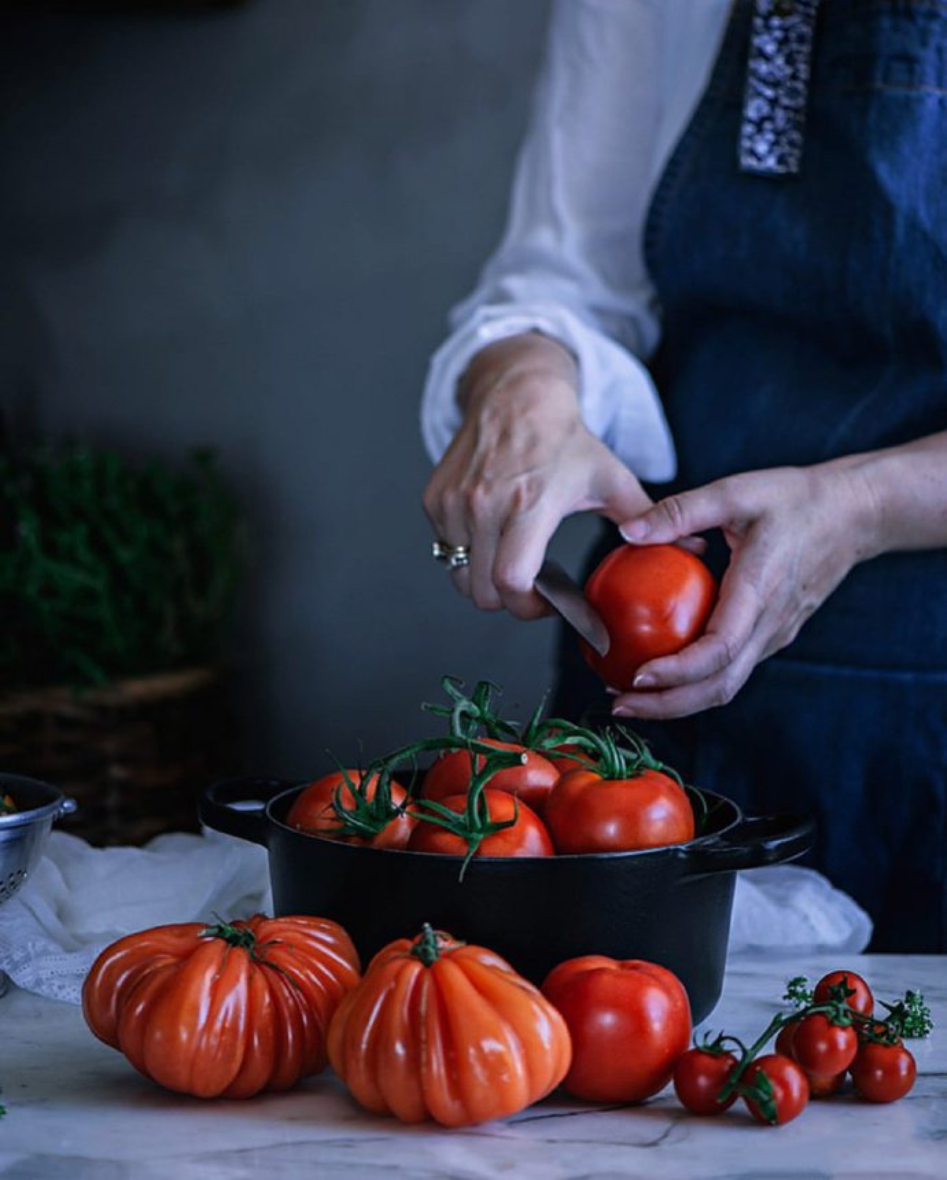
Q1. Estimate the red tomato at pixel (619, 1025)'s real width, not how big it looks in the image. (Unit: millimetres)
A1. 73 millimeters

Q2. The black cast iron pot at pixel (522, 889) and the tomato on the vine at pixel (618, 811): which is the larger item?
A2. The black cast iron pot

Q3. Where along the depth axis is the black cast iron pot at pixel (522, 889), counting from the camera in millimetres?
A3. 1143 millimeters

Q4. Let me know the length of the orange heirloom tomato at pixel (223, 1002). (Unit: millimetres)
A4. 133 millimeters

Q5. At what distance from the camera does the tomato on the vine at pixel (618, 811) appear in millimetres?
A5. 1162 millimeters

